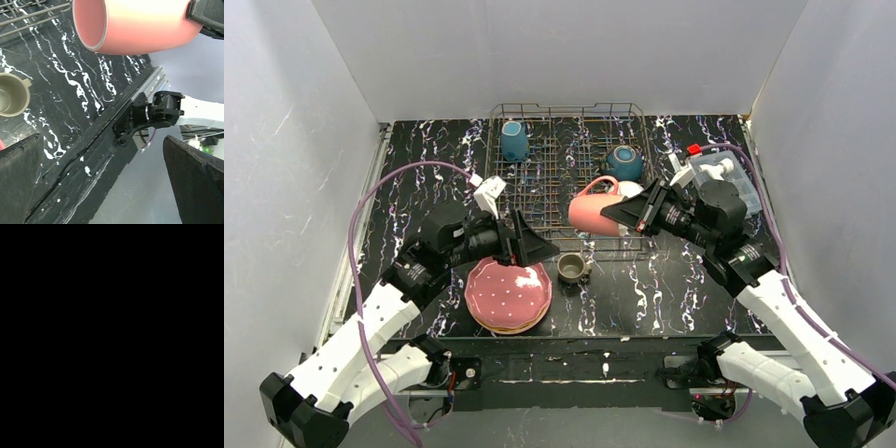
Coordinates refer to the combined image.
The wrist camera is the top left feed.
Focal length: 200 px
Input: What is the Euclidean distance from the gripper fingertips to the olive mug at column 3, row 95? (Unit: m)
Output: Looks like 0.253 meters.
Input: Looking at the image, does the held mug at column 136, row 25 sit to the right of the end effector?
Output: yes
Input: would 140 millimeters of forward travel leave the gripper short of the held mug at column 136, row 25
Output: no
